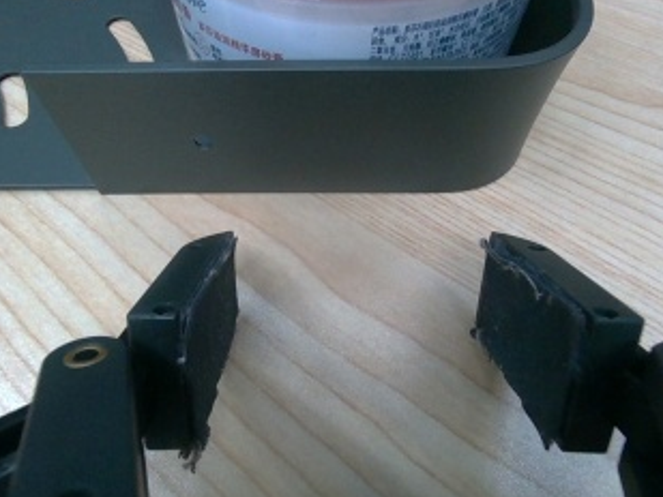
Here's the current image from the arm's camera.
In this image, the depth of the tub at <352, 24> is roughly 3 in.
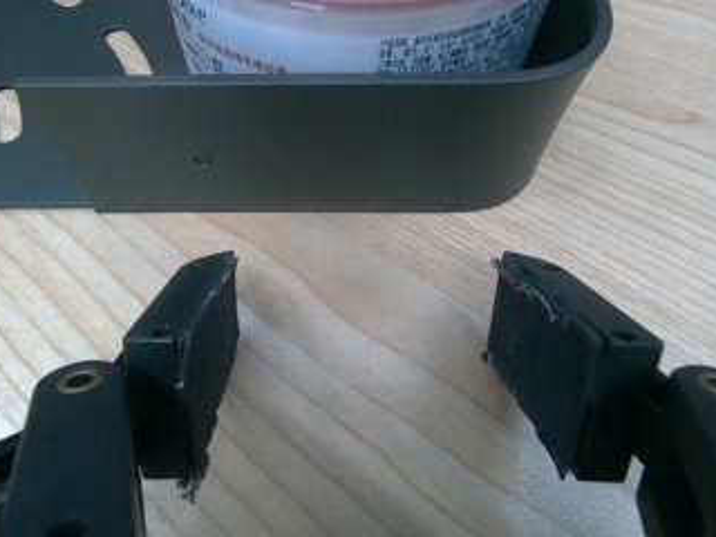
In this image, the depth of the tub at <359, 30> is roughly 3 in.
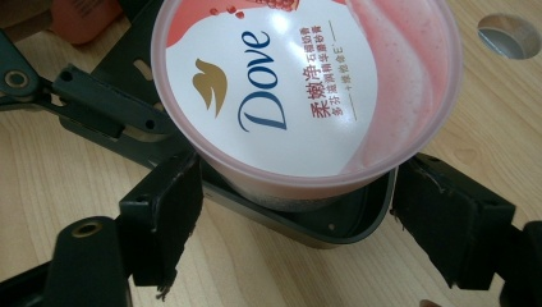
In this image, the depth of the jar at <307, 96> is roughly 3 in.
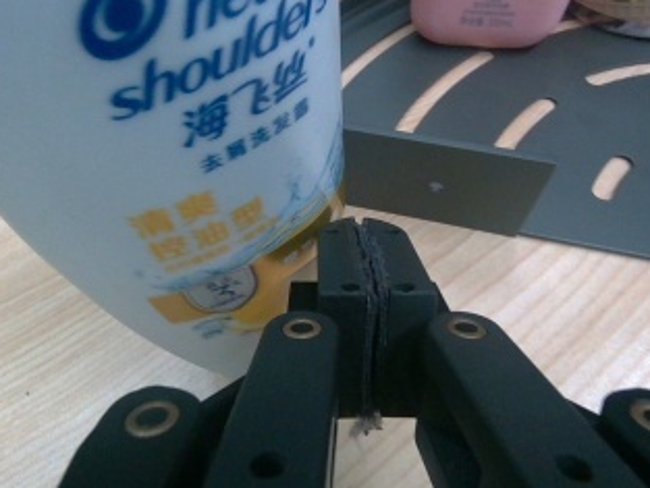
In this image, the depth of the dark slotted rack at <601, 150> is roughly 7 in.
